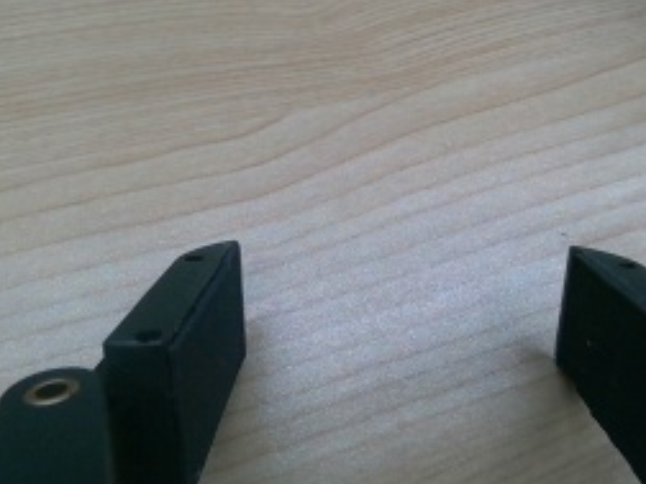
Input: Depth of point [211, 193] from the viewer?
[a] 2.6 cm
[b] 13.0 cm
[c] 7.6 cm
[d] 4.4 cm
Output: b
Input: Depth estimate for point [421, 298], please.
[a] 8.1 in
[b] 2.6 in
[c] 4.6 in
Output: c
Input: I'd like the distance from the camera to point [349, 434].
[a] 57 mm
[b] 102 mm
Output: b
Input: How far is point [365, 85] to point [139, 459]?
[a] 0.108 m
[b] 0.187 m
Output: a
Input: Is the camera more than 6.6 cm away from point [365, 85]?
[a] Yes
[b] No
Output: a
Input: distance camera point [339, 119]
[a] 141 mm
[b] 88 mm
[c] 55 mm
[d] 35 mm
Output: a
